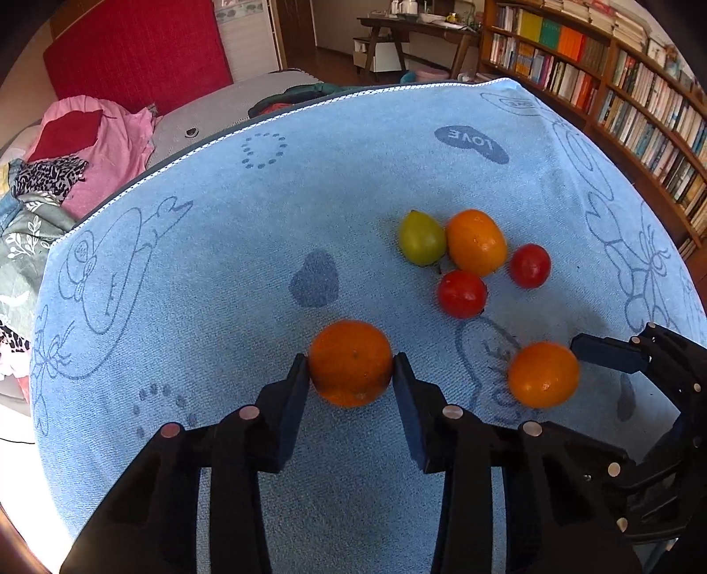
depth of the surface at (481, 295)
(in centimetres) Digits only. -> 13.3
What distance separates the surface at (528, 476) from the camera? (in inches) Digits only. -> 1.9
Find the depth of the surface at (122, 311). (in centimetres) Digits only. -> 14.6
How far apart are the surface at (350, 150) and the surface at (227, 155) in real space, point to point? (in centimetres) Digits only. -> 12.6
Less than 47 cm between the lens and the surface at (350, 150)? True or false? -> true
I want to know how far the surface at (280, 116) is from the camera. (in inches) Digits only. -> 10.7
